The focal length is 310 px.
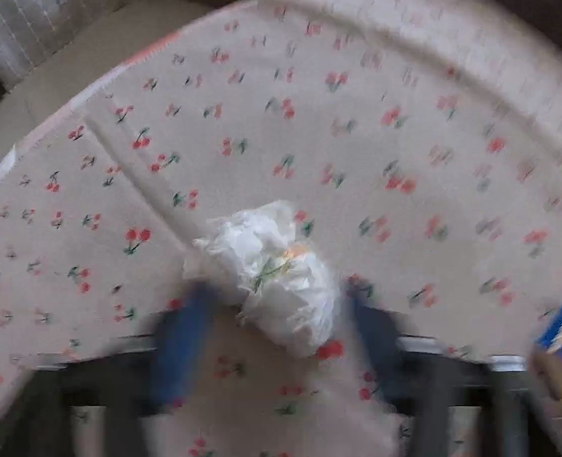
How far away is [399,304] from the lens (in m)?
0.130

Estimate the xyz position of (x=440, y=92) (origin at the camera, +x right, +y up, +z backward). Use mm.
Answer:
(104, 87, -169)

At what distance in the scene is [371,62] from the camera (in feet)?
0.602

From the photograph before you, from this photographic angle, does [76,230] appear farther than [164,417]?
Yes

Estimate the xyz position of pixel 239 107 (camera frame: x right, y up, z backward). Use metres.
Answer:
(-0.025, 0.074, -0.179)

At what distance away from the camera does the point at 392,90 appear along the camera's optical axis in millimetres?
173

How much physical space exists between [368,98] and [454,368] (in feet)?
0.519

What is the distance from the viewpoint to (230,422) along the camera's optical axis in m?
0.115

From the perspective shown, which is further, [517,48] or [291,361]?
[517,48]

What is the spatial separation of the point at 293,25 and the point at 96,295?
23.4cm

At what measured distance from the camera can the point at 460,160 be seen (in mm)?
152

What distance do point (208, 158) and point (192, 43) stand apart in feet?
0.413

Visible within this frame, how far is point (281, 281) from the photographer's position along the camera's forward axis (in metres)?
0.104

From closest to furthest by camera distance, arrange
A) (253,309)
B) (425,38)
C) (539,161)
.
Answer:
1. (253,309)
2. (539,161)
3. (425,38)

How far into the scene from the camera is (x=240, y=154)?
165 millimetres

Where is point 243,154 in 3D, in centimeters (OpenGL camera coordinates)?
(-2.0, 4.0, -16.5)

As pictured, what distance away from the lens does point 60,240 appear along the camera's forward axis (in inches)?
6.04

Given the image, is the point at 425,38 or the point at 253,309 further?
the point at 425,38

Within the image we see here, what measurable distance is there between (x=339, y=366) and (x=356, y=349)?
0.034 ft

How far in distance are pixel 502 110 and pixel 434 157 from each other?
0.247 feet

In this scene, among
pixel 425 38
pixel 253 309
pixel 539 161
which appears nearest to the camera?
pixel 253 309

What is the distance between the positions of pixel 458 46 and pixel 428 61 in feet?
0.148

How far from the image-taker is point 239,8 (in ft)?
0.754
